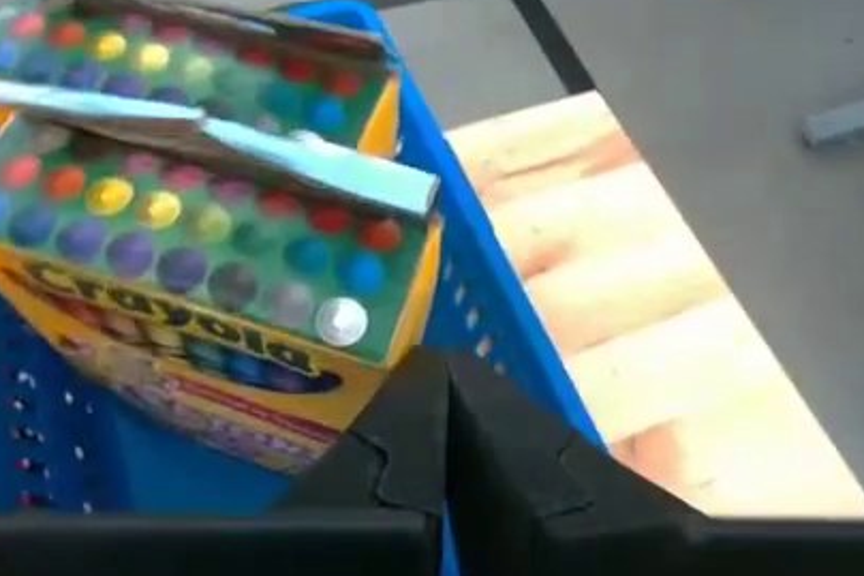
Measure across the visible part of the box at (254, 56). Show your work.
Actual size ≈ 7.2 cm
Edges: (1, 9), (398, 83)
Size in the image = √((398 - 1)² + (83 - 9)²) = 404 px
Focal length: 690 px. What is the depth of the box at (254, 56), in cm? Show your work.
Depth = focal length × actual size / size in the image = 690 × 7.2 / 404 = 12.3 cm
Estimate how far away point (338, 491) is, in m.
0.062
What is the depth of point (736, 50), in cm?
162.1
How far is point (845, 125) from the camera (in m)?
1.474
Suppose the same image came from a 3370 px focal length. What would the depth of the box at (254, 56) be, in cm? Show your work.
Depth = focal length × actual size / size in the image = 3370 × 7.2 / 404 = 60.1 cm
